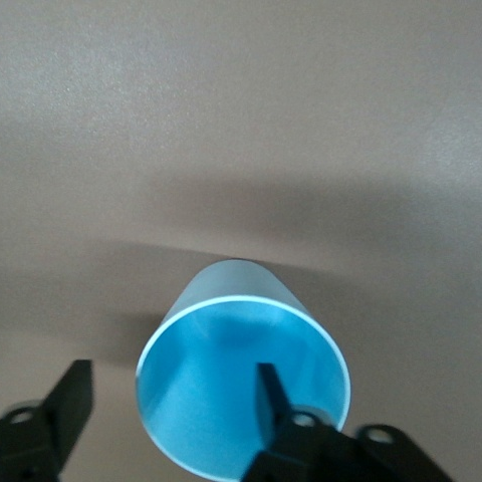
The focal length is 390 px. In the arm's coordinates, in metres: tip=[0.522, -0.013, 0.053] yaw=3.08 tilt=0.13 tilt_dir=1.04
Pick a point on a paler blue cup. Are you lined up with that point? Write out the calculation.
Paler blue cup: at (236, 320)
Where the gripper would land: (174, 386)
Error right in the picture: about 0.029 m
Error up in the picture: about 0.007 m
Picture right, in the arm's axes = (cos(yaw), sin(yaw)) = (cos(3.08), sin(3.08)) = (-0.998, 0.062)
Picture up, in the arm's axes = (-sin(yaw), cos(yaw)) = (-0.062, -0.998)
Move = error right * picture right + error up * picture up = 0.029 * (-0.998, 0.062) + 0.007 * (-0.062, -0.998) = (-0.029, -0.005) m
Goal = tip + move = (0.522, -0.013) + (-0.029, -0.005) = (0.493, -0.018) m
Distance to move = sqrt((-0.029)^2 + (-0.005)^2) = 0.029 m
Lined up (within 0.02 m)? 0.029 >= 0.02, so no
